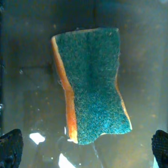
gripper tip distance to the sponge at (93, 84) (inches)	1.7
